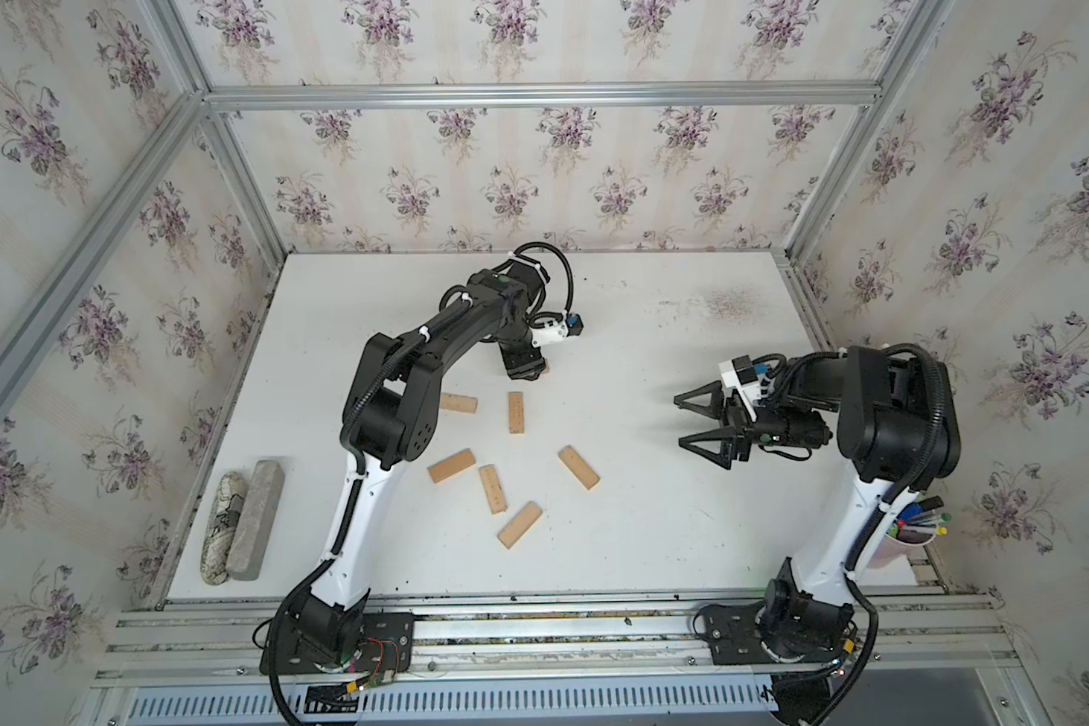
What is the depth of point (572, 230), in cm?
123.4
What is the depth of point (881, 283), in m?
1.02
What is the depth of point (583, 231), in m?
1.25
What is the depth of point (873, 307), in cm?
105.1
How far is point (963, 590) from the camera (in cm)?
83.0
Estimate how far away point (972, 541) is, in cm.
81.3
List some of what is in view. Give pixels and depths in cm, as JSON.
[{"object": "wooden block", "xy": [577, 464], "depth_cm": 91.3}, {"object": "aluminium rail frame", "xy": [953, 639], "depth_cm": 75.2}, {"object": "wooden block", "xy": [495, 495], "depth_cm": 87.3}, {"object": "wooden block", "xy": [511, 533], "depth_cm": 83.7}, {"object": "pink cup with pens", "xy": [915, 524], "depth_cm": 76.6}]
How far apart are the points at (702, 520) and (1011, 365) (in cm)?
48.6
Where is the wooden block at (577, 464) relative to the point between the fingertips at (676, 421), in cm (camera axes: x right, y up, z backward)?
-14.8, -8.7, -6.8
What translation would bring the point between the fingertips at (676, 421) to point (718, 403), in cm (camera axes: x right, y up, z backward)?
7.6, 2.2, -3.3
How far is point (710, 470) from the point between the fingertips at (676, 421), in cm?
8.7
